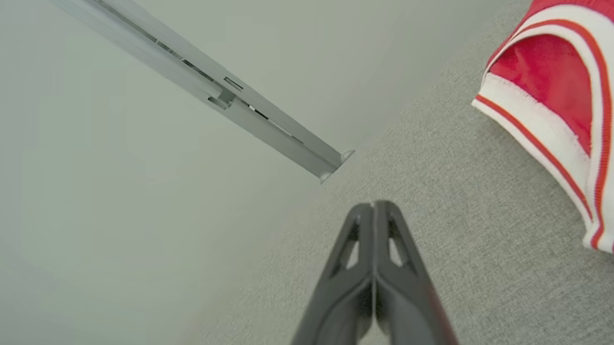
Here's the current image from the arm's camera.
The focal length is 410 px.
* **camera range to the point at x=333, y=324:** 0.069 m
* **shallower of the point at x=509, y=144 and the point at x=305, y=137:** The point at x=509, y=144
* **depth to the point at x=516, y=276:** 0.197 m
* **the point at x=575, y=295 depth estimate:** 0.167 m
